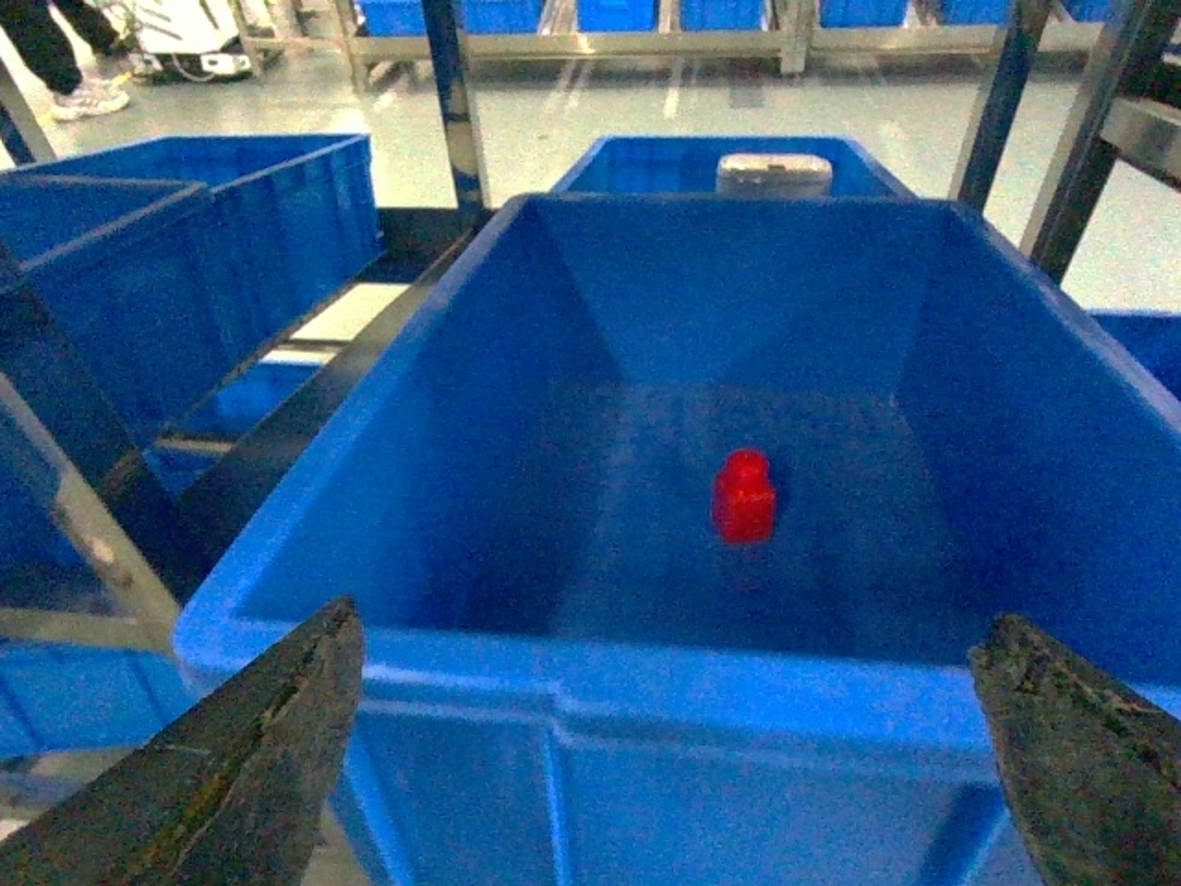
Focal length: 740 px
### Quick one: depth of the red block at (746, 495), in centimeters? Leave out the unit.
47.2

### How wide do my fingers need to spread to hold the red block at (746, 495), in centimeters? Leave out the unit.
3.9

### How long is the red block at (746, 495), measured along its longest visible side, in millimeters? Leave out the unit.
64

